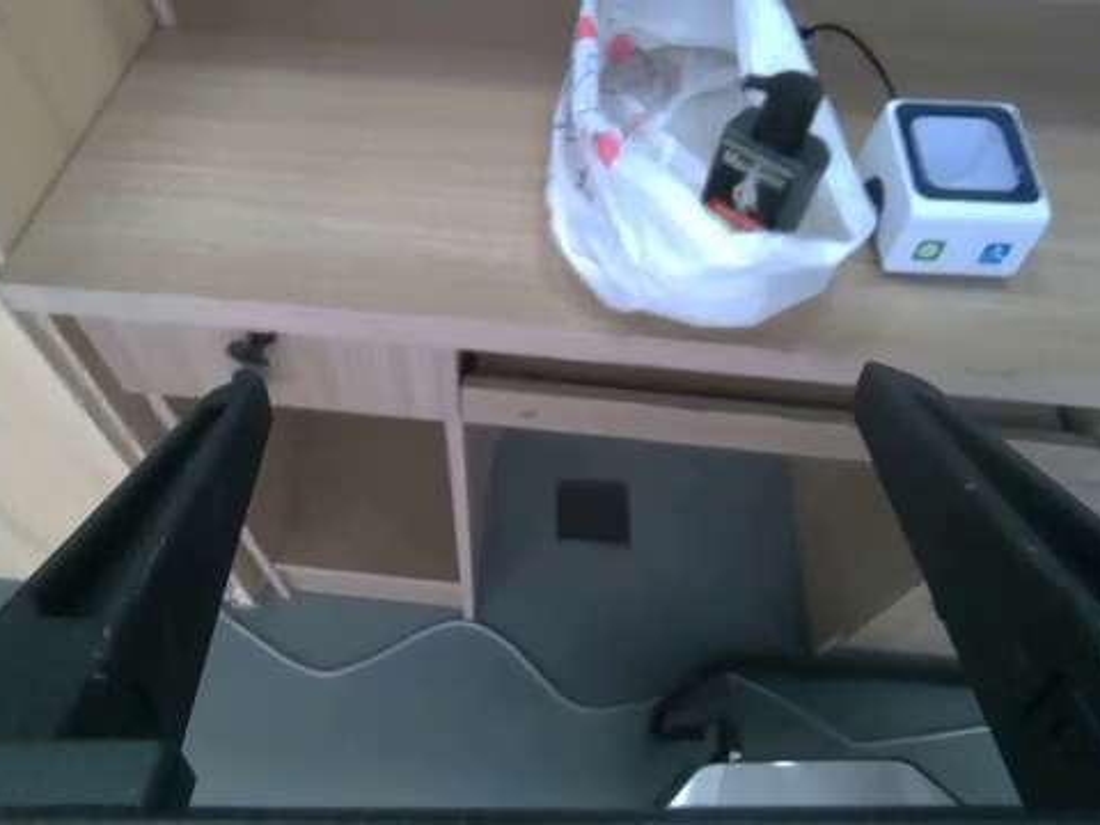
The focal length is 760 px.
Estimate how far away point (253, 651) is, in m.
1.077
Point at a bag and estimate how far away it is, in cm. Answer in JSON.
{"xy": [668, 53], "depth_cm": 63.9}
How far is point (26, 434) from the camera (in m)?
0.697
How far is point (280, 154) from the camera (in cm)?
58.1
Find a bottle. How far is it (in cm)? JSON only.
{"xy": [771, 161], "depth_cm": 45.1}
